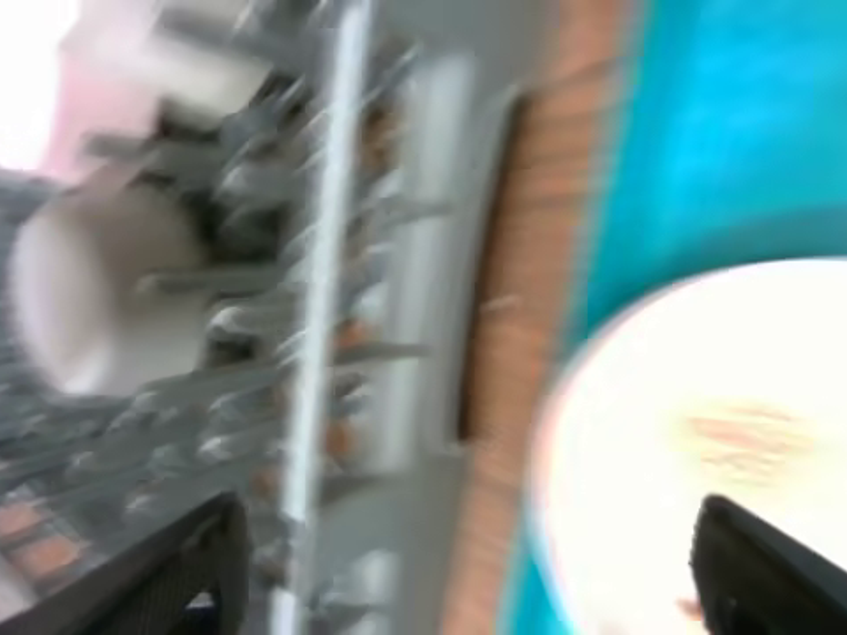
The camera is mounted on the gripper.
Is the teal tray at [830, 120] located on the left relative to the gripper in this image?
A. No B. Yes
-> A.
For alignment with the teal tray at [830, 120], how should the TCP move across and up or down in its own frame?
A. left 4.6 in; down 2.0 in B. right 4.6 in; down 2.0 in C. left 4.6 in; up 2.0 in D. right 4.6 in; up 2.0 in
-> D.
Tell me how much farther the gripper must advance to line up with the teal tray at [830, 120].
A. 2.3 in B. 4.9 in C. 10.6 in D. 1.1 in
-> B.
